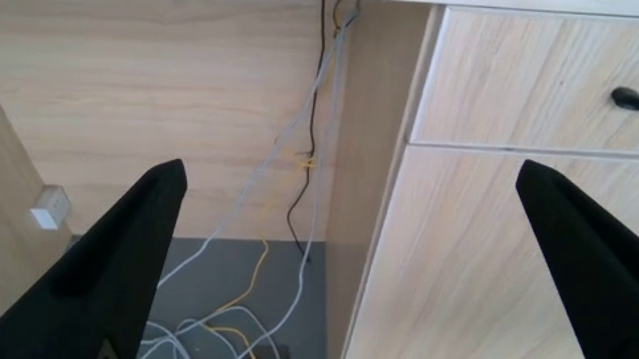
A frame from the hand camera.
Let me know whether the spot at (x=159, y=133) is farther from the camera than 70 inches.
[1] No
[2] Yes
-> 1
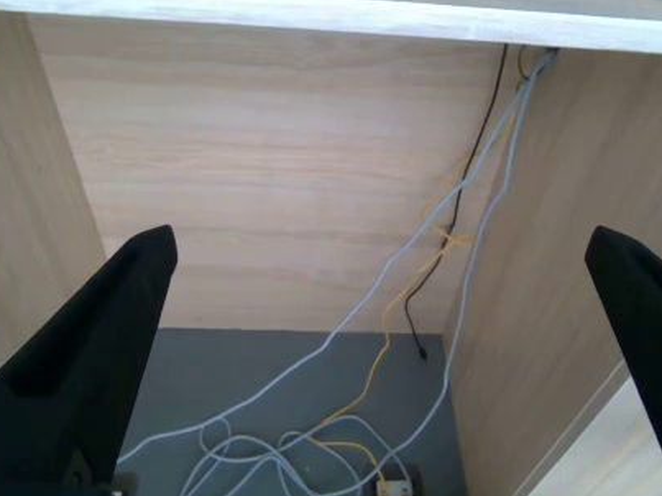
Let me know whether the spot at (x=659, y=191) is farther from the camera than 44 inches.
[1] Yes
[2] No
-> 2
